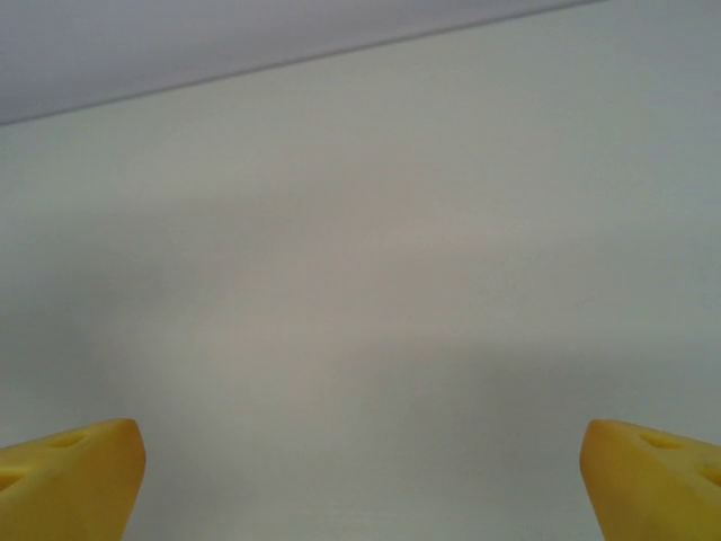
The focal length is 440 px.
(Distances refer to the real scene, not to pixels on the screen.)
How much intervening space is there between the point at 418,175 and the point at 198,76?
1.440 feet

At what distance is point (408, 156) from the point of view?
0.382m

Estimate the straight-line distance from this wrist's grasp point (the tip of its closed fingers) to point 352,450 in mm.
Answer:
161

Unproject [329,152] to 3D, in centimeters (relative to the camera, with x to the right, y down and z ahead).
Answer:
(-3.1, -11.1, 41.5)

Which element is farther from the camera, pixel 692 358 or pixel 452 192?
pixel 452 192

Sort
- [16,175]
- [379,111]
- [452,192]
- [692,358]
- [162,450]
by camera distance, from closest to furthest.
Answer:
[692,358]
[162,450]
[452,192]
[379,111]
[16,175]

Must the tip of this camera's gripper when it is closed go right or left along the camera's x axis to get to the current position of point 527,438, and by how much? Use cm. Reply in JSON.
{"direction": "right", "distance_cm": 8.3}

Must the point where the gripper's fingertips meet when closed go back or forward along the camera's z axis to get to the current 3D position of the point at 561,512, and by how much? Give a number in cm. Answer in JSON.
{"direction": "forward", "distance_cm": 10.6}

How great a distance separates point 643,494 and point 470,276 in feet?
0.717

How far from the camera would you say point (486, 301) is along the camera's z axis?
27.6cm

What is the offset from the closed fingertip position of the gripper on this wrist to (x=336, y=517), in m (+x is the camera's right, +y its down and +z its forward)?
(-0.014, 0.091, 0.130)

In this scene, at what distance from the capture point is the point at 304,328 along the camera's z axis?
0.299 m

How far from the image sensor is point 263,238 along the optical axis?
14.40 inches

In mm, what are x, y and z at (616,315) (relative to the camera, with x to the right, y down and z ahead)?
(145, 25, 248)

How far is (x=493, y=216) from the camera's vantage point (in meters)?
0.315

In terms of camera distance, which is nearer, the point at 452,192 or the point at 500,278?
the point at 500,278

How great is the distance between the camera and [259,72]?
0.563 metres

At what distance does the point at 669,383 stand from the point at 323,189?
0.281 meters

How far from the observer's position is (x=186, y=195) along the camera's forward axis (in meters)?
0.436

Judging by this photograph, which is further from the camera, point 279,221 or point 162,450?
point 279,221

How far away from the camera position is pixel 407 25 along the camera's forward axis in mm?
541

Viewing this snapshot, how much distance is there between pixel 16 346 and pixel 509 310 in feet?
1.292

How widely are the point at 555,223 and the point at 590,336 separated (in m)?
0.086

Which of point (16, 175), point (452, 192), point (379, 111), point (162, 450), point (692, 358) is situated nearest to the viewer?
point (692, 358)

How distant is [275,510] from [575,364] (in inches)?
7.06

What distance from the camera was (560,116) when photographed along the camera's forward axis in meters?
0.362

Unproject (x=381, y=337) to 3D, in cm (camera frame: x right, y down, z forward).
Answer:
(1.2, 4.3, 27.9)
